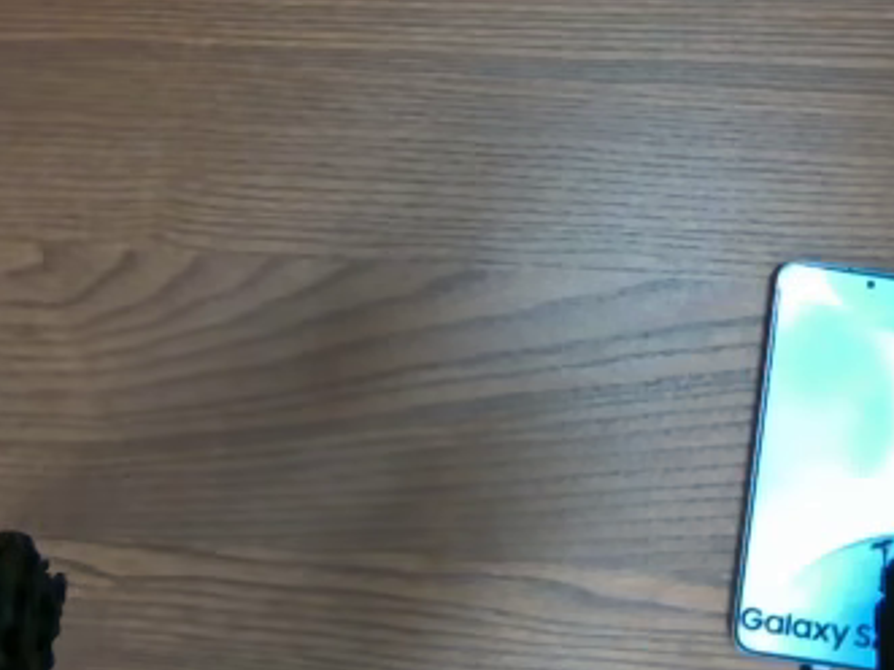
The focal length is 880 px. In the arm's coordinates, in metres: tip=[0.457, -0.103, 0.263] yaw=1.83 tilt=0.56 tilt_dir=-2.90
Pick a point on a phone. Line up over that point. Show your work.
Phone: at (862, 325)
Spot straight below the gripper: (467, 421)
Offset right in the picture: about 0.160 m
Offset up in the picture: about 0.040 m
Picture right, in the arm's axes = (cos(yaw), sin(yaw)) = (cos(1.83), sin(1.83)) = (-0.256, 0.967)
Picture up, in the arm's axes = (-sin(yaw), cos(yaw)) = (-0.967, -0.256)
Move = offset right * picture right + offset up * picture up = 0.160 * (-0.256, 0.967) + 0.040 * (-0.967, -0.256) = (-0.080, 0.144) m
Goal = tip + move = (0.457, -0.103) + (-0.080, 0.144) = (0.377, 0.041) m
Length of the move = sqrt((-0.080)^2 + 0.144^2) = 0.165 m
Already lined up (within 0.02 m)? 0.165 >= 0.02, so no
